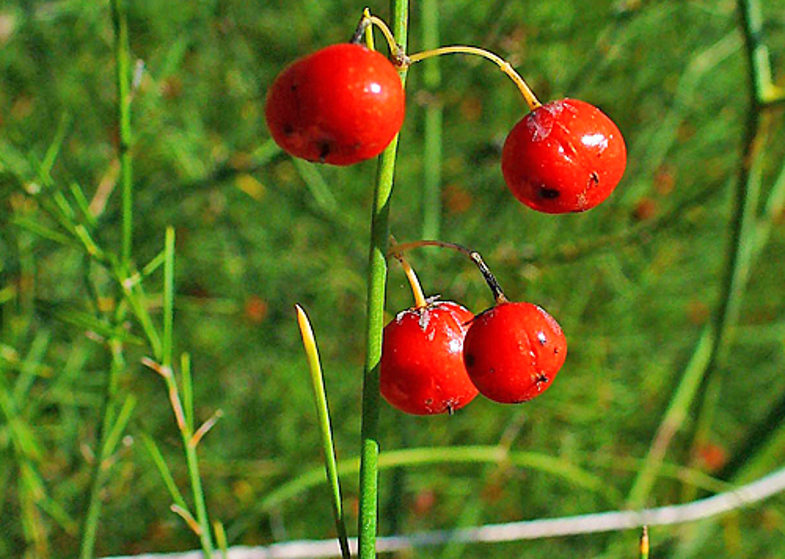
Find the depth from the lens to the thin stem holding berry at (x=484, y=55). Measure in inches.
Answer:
3.3 in
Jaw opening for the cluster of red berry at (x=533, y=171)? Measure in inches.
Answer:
0.7 in
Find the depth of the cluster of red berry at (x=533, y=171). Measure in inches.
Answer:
3.4 in
